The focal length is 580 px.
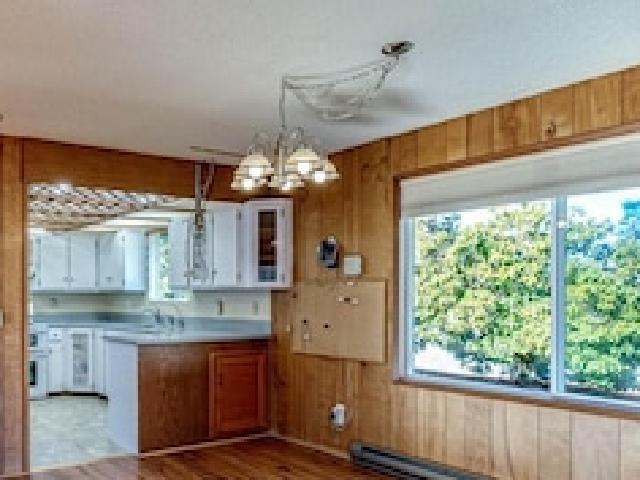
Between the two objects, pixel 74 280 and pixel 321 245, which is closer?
pixel 321 245

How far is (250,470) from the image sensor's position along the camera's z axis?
13.6 feet

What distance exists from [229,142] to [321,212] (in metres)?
1.09

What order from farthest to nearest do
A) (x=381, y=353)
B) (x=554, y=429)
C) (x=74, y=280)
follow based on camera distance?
(x=74, y=280), (x=381, y=353), (x=554, y=429)

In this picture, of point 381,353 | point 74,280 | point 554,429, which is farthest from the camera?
point 74,280

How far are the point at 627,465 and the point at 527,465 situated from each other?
492mm

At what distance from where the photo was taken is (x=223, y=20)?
2483 mm

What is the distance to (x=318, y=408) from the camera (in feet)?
16.2

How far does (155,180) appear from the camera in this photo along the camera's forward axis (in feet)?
15.1

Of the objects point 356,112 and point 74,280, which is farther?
point 74,280

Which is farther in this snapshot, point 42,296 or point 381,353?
point 42,296

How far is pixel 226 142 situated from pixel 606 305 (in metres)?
2.50

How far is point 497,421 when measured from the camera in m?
4.04

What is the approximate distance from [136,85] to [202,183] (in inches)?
76.2

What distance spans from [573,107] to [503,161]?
0.46m

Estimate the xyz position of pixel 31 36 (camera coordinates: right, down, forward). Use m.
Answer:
(-1.26, -0.90, 2.32)

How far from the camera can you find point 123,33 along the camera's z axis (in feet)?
8.03

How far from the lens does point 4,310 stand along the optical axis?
3.50m

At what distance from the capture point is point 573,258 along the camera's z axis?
4009 millimetres

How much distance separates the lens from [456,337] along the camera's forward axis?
4.45m

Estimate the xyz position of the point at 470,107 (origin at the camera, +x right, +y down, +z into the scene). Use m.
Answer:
(0.77, -0.78, 4.16)

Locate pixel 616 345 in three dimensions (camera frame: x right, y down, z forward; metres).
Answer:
(1.45, 0.61, 3.83)

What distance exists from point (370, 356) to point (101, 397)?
375cm
